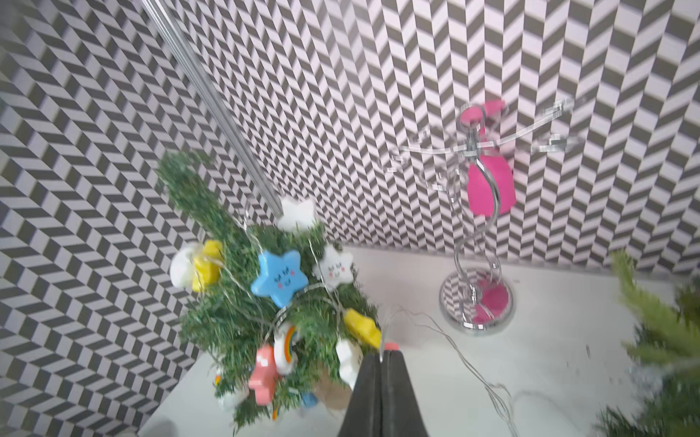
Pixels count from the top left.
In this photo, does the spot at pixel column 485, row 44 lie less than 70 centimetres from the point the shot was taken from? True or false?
True.
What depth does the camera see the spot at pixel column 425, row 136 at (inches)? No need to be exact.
19 inches.
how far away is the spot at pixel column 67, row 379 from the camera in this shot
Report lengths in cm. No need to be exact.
51 centimetres.
